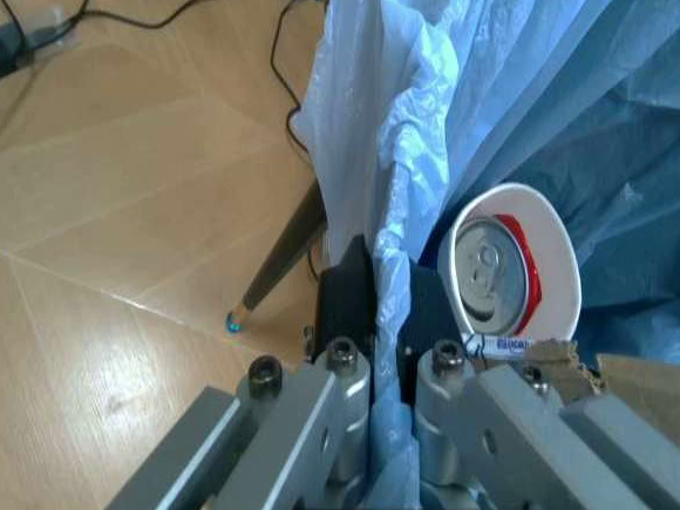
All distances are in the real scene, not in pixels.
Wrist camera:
need distance the spot at (20, 505) to the spot at (76, 120)

~49.9 cm

whether the spot at (7, 187) is farther from the viewer than the spot at (110, 19)
Write 1 for yes and 0 for no.

0

Find the depth of the spot at (63, 290).

~63.6 cm

Please determine whether the spot at (181, 264) is closer to the camera than the spot at (299, 9). Write 1 for yes and 0 for no.

1

Determine whether the spot at (76, 120) or the spot at (20, 505) is closer to the camera.

The spot at (20, 505)

